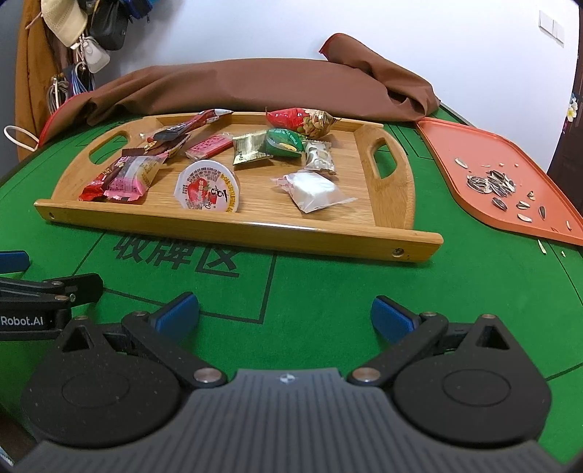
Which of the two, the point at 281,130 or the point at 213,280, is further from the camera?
the point at 281,130

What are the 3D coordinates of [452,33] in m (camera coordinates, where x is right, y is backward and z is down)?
(0.604, -0.658, -0.731)

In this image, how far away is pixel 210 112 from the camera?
12.85 inches

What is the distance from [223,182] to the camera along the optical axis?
18.4cm

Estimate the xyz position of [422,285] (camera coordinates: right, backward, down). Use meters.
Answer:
(0.096, -0.174, 0.038)

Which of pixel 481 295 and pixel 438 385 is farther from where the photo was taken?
pixel 481 295

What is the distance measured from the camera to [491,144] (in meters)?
0.42

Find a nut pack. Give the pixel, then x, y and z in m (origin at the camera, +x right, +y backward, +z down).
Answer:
(308, 120), at (0.024, -0.294, -0.128)

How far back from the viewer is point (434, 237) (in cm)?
16.9

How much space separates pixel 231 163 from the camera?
0.28 meters

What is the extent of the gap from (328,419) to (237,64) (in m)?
0.58

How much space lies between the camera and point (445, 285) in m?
0.17

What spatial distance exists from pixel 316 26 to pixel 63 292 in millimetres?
1022

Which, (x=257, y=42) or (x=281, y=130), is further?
(x=257, y=42)

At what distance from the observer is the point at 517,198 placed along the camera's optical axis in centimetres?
26.5

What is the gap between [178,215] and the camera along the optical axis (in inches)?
7.12

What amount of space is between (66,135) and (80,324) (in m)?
0.65

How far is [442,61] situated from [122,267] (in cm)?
111.7
